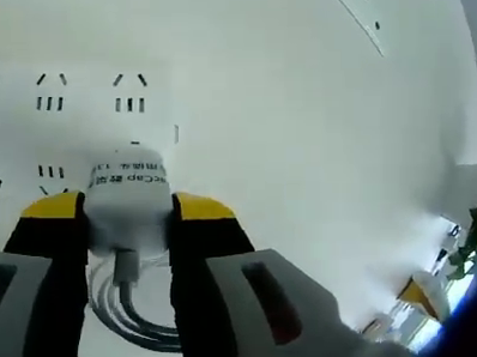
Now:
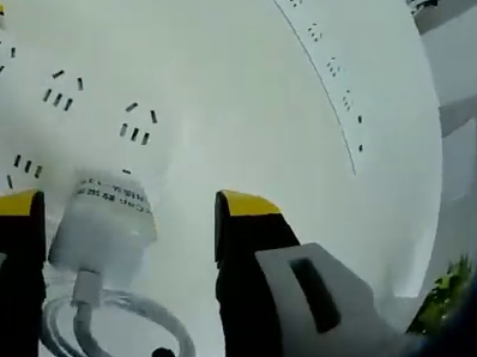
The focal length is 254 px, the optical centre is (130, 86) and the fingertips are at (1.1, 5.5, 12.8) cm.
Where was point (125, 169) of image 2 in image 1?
[133, 141]
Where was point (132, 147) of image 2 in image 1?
[132, 118]
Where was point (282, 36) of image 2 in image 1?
out of view
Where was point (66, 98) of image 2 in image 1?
[56, 99]
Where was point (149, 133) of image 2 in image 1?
[143, 98]
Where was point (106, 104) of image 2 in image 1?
[93, 88]
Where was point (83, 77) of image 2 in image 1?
[64, 71]
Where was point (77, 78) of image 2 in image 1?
[59, 75]
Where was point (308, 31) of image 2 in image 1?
out of view
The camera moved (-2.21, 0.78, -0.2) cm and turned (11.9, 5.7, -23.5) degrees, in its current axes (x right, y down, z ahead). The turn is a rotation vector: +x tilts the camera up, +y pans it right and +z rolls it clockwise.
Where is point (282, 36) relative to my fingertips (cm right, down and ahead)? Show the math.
In image 1: out of view, so can't triangulate
Estimated depth ≈ 19.8 cm
Right of the camera ≈ 13.8 cm
Down from the camera ≈ -4.5 cm
Offset = (right, down, depth) − fingertips = (13.8, -4.5, 19.8) − (1.1, 5.5, 12.8) = (12.7, -10.0, 7.0) cm
Is that point where the fingertips would close? no
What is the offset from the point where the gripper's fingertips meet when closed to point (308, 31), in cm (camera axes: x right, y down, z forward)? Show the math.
In image 1: out of view, so can't triangulate
Estimated depth ≈ 20.7 cm
Right of the camera ≈ 18.1 cm
Down from the camera ≈ -5.6 cm
Offset = (right, down, depth) − fingertips = (18.1, -5.6, 20.7) − (1.1, 5.5, 12.8) = (17.0, -11.1, 7.9) cm
Is that point where the fingertips would close? no
